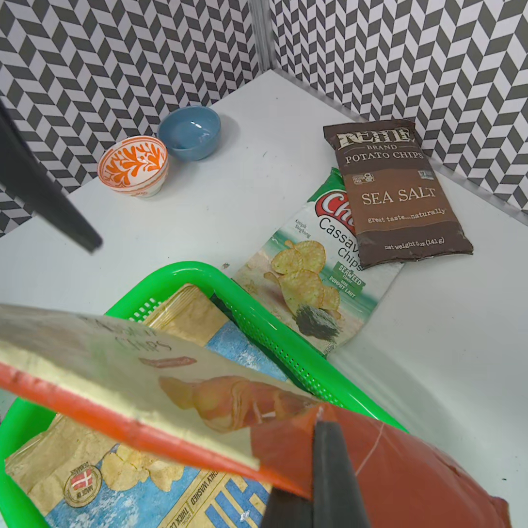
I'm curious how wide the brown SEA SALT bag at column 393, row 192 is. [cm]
Around 15.4 cm
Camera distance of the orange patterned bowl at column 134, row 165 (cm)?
Around 58.7 cm
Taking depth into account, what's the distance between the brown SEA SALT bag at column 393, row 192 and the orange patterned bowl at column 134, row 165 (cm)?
Around 45.5 cm
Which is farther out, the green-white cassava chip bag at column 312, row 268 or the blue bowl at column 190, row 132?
The blue bowl
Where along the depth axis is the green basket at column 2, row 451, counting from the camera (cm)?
Around 30.3 cm
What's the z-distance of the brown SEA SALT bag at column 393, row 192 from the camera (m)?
Around 0.507 m
